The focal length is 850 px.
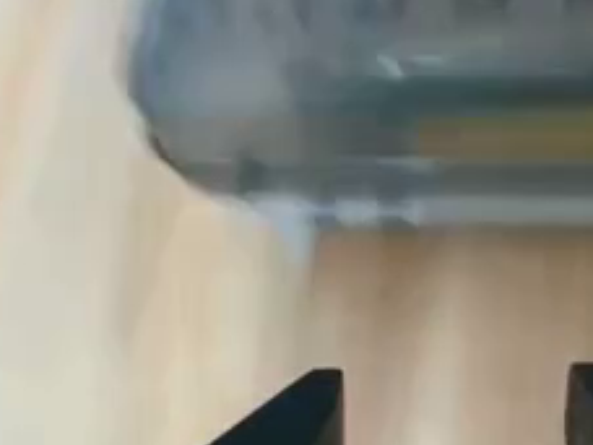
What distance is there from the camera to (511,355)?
17.3cm

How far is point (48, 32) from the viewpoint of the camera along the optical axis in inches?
10.10

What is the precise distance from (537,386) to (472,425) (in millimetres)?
16

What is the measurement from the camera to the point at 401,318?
18.5 centimetres

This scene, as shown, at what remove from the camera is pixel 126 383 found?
202mm

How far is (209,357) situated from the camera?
0.197 meters

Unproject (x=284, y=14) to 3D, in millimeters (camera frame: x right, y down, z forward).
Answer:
(-2, -35, 146)

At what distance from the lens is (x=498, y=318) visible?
17.7 centimetres

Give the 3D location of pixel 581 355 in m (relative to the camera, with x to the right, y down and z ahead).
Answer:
(0.059, 0.027, 0.167)

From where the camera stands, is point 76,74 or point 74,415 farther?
point 76,74

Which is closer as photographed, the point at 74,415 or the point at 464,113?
the point at 464,113

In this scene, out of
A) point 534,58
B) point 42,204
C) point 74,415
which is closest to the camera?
point 534,58

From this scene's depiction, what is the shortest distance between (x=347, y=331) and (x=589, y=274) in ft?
0.178

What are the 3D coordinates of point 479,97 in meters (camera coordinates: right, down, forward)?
(0.029, -0.019, 0.130)

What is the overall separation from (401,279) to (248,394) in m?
0.043

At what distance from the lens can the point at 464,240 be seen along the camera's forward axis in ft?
0.611

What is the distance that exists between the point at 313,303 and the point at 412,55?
0.251ft

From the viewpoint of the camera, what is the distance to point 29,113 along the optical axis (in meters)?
0.247

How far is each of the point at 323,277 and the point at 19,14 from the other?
13.4 centimetres

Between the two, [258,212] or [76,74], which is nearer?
[258,212]

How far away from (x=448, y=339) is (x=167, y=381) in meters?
0.067

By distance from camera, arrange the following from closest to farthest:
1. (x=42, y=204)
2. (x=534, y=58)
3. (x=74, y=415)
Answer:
(x=534, y=58)
(x=74, y=415)
(x=42, y=204)

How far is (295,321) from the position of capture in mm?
193
